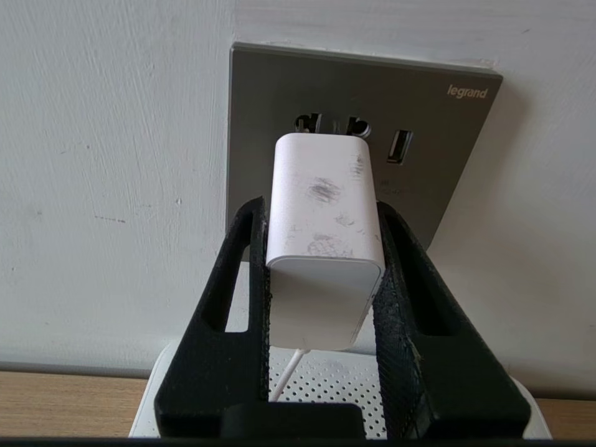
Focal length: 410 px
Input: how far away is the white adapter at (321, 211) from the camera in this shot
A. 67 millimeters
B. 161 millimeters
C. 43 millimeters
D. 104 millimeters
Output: D
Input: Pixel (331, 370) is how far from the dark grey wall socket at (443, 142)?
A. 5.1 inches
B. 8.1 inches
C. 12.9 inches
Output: A
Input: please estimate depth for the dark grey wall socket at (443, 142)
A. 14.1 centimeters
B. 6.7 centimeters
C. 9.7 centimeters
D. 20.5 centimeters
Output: A
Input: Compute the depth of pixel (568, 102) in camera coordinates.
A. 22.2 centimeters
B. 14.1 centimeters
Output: B
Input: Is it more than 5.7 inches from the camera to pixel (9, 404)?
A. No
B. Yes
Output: B
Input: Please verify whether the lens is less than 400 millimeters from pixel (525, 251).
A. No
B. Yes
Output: B
